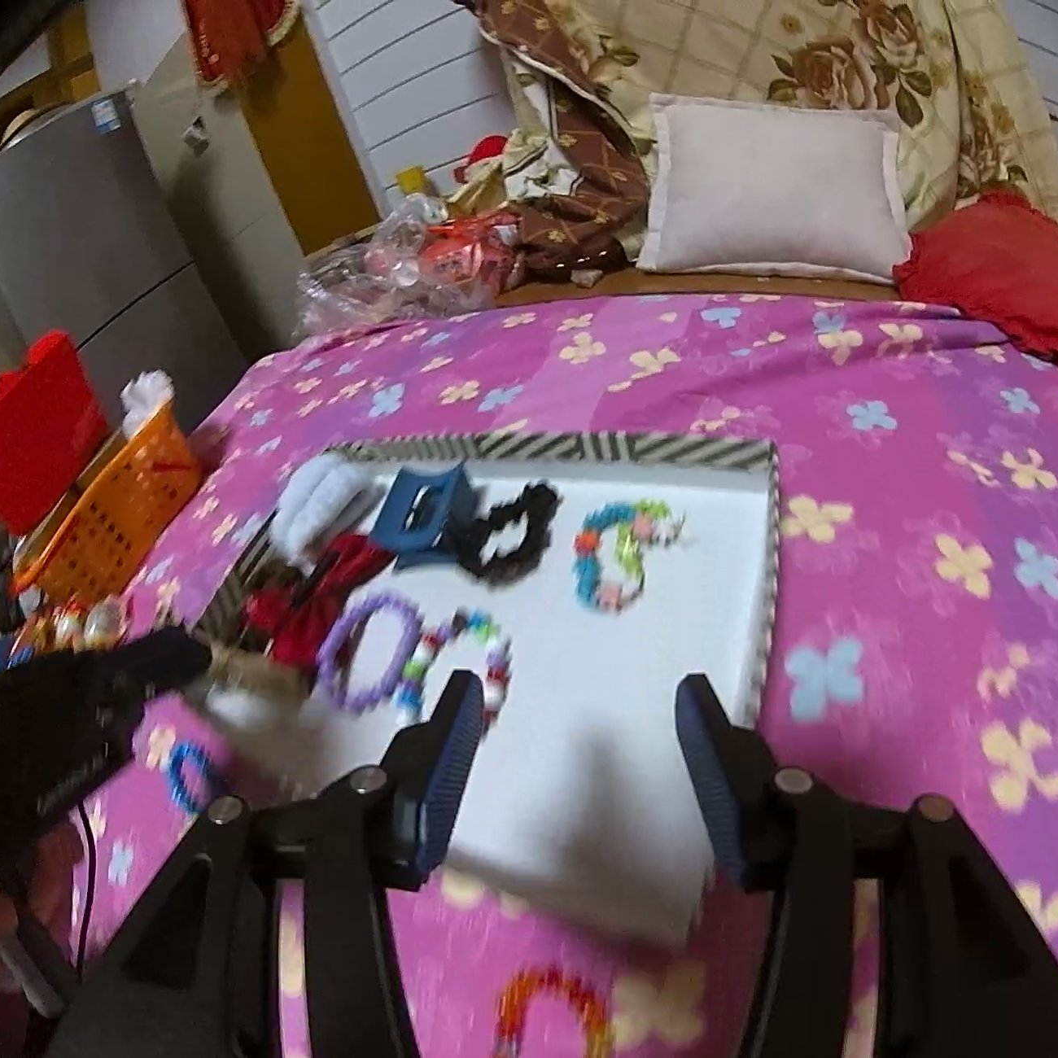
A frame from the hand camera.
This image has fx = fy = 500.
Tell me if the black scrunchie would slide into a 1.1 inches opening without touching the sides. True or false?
False
